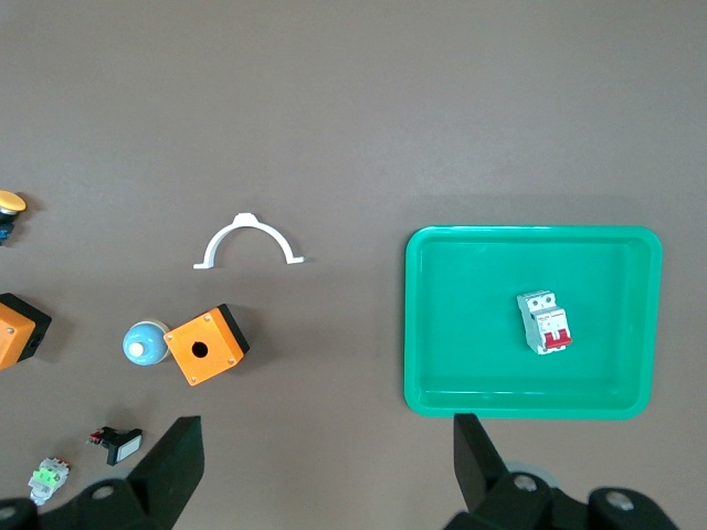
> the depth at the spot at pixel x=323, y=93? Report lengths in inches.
around 22 inches
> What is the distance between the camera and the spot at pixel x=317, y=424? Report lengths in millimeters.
around 627 millimeters
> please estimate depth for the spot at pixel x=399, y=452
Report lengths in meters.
around 0.63 meters
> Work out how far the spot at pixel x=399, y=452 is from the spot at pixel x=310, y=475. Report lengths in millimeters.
around 138 millimeters
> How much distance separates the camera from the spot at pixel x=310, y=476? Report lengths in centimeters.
around 64 centimeters
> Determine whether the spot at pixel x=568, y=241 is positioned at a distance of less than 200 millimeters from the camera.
no
